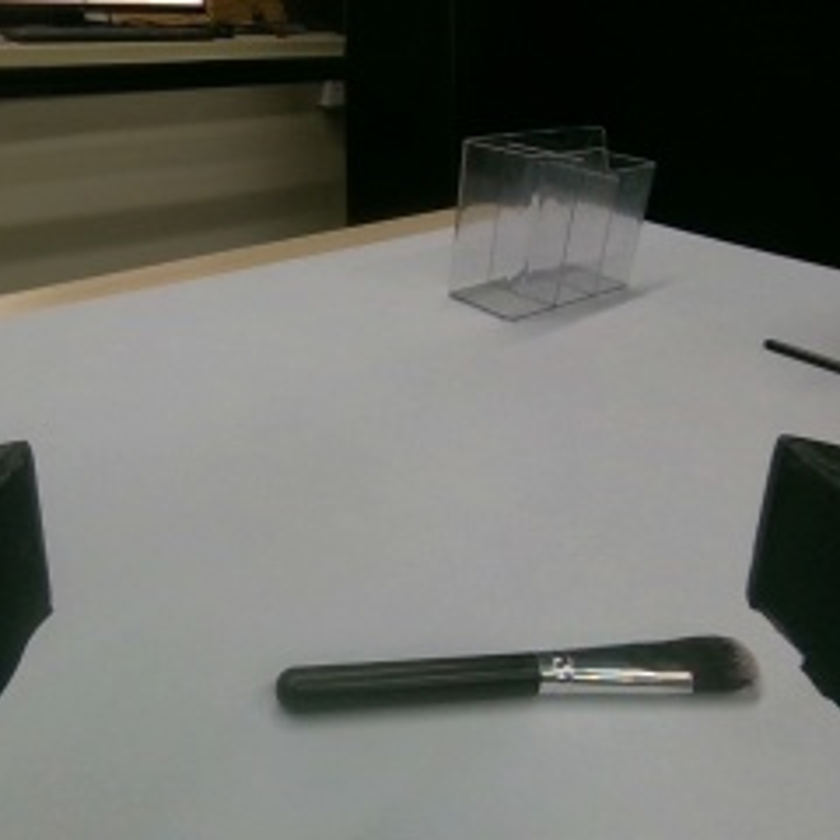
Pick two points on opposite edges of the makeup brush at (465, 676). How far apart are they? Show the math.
Real size ≈ 14.2 cm
Edges: (277, 686), (753, 662)
Size in pixels = √((753 - 277)² + (686 - 662)²) = 477 px
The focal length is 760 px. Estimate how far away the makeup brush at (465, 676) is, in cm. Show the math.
Distance from the camera = focal length · real size / size in pixels = 760 · 14.2 / 477 = 22.6 cm
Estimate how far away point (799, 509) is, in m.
0.084
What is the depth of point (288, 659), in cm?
23.1
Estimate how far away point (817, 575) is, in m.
0.082
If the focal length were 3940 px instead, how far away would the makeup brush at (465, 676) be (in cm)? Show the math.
Distance from the camera = focal length · real size / size in pixels = 3940 · 14.2 / 477 = 117.3 cm
